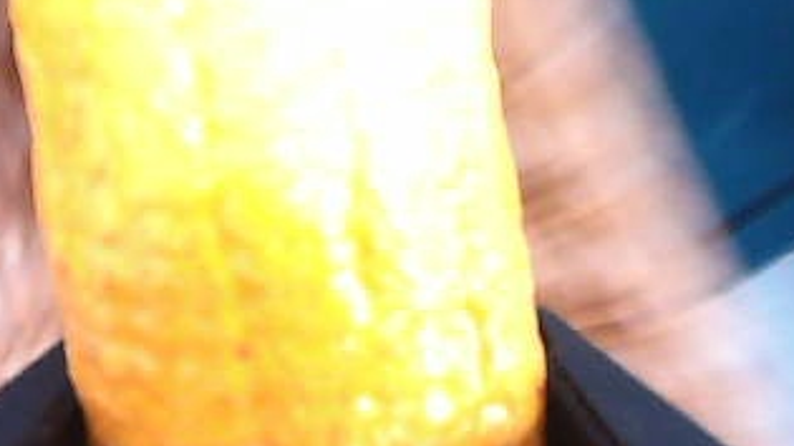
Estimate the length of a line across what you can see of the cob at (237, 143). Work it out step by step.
Real size ≈ 3.9 cm
Endpoints: (34, 174), (501, 105)
Apparent size = √((501 − 34)² + (174 − 105)²) = 472 px
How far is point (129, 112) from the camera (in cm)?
8.6
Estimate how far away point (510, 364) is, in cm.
9.4
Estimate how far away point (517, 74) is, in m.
0.198
